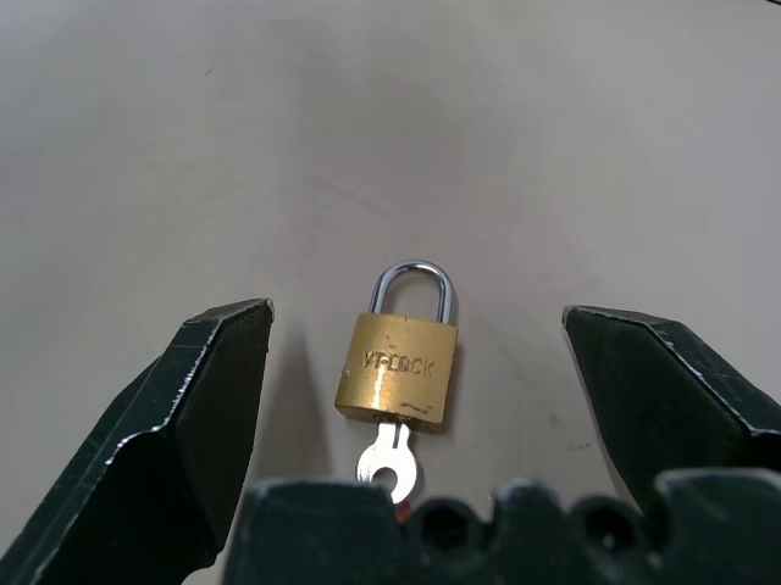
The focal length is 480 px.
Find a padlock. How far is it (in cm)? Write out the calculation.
Location: (399, 356)
Endpoints: (355, 333), (454, 351)
Size in pixels = sqrt((454 - 355)^2 + (351 - 333)^2) = 101 px
Real size: about 2.3 cm
Depth = focal length * real size / size in pixels = 480 * 2.3 / 101 = 10.9 cm
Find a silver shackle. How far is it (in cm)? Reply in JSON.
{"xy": [405, 267], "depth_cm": 12.7}
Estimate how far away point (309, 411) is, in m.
0.109
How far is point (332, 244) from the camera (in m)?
0.135
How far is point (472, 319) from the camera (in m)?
0.119
